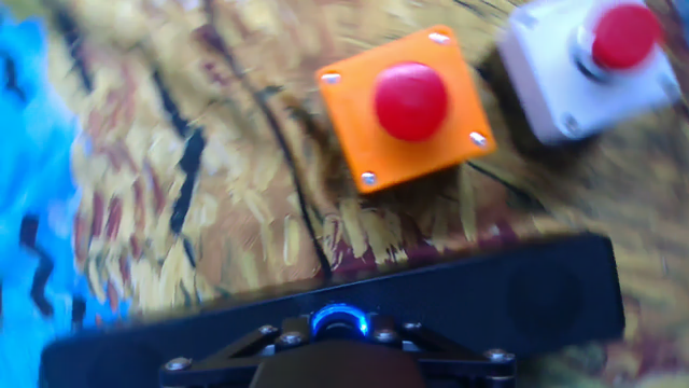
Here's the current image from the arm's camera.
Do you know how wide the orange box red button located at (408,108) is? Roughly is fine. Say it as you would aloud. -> eight centimetres
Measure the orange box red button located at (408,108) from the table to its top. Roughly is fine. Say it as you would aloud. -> nine centimetres
